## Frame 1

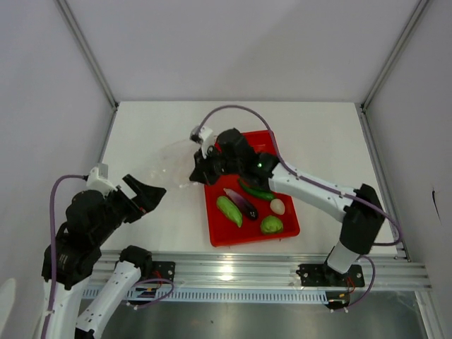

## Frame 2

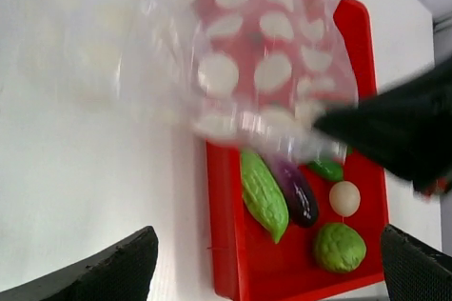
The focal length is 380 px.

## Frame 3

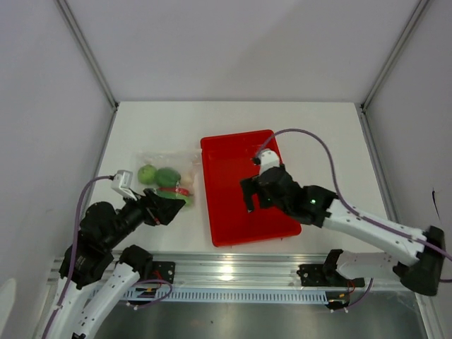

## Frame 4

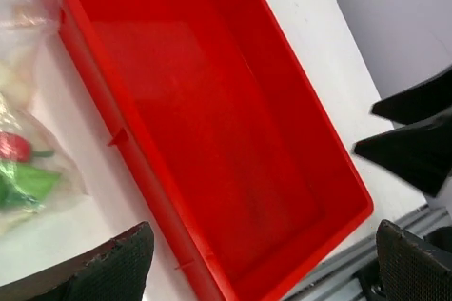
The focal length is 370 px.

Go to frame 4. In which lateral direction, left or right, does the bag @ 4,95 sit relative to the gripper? Left.
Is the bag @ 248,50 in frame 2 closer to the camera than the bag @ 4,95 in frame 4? Yes.
